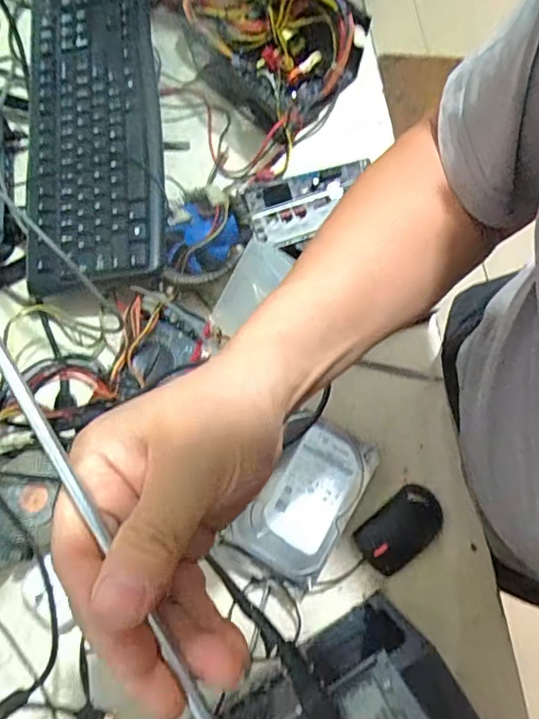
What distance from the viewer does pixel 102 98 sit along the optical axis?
554mm

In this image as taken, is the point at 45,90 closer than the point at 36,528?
No

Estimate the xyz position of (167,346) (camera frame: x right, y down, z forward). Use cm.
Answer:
(-10.7, -1.4, 53.6)

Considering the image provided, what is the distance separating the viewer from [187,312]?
0.54m

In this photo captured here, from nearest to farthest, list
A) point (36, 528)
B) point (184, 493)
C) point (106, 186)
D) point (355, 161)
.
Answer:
point (184, 493) < point (36, 528) < point (106, 186) < point (355, 161)

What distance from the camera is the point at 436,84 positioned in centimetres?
111.9

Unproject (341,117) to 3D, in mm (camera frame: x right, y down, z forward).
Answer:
(90, -303, 633)

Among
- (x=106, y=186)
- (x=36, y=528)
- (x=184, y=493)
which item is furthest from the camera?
(x=106, y=186)

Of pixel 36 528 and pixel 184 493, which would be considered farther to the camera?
pixel 36 528

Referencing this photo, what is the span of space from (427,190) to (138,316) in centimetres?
34.3

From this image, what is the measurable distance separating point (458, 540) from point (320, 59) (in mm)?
572

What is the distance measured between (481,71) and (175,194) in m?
0.38

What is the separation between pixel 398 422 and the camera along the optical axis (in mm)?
542

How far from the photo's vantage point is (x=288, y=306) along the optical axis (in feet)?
0.83

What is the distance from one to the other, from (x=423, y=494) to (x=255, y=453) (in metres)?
0.38

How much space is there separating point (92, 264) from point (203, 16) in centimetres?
30.9

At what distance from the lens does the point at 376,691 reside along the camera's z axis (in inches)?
11.56

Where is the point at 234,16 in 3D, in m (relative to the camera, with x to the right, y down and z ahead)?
(-0.041, -0.402, 0.594)

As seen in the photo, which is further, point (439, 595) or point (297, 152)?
point (297, 152)

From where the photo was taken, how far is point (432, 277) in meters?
0.29

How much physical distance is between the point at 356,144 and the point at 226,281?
24.4 cm

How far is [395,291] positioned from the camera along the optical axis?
28.4cm

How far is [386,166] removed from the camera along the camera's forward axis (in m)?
0.32
